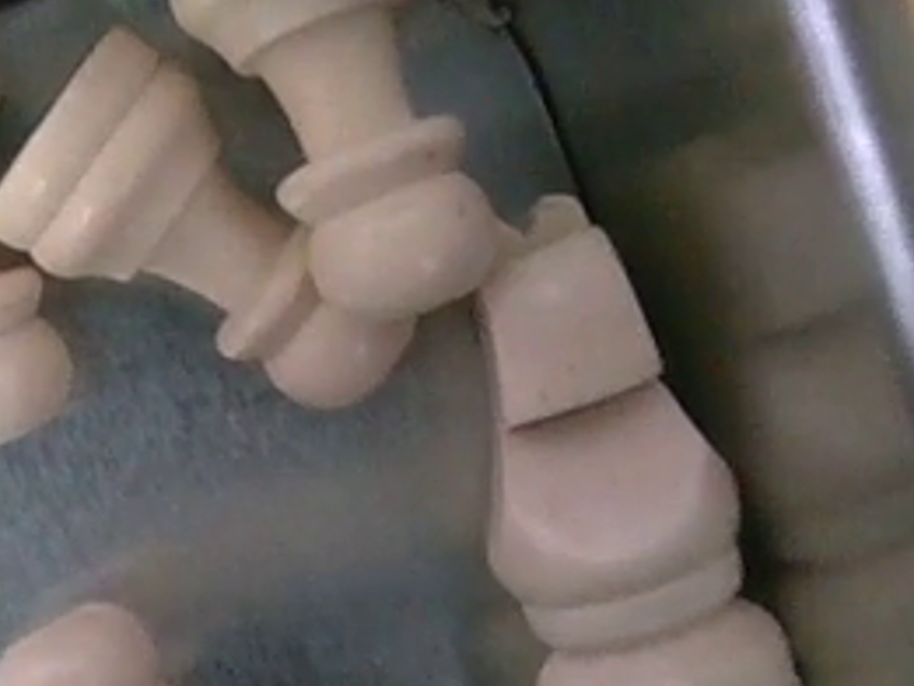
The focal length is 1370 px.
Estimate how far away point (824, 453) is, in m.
0.076
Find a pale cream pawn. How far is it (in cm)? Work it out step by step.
Position in the image: (120, 190)
Opposite edges: (42, 120), (389, 368)
Size in the image = √((389 − 42)² + (368 − 120)²) = 427 px
Real size ≈ 2.7 cm
Distance from the camera = focal length × real size / size in the image = 1370 × 2.7 / 427 = 8.7 cm
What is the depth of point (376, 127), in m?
0.080
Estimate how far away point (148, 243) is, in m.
0.086
